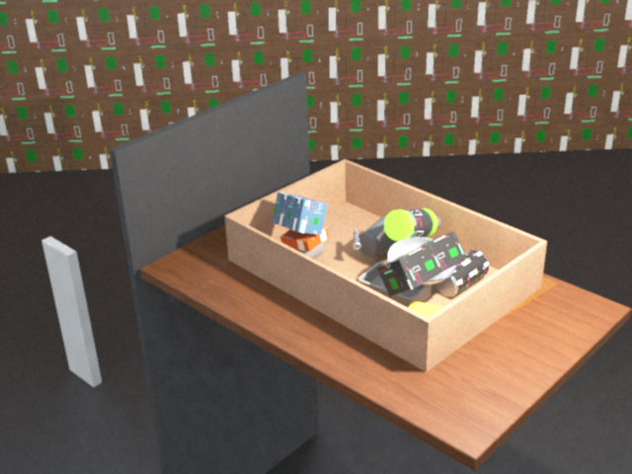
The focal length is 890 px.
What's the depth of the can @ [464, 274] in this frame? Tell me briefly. Around 1.92 m.
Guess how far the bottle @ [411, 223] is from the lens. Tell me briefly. Somewhere near 1.93 m.
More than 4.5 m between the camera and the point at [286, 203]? no
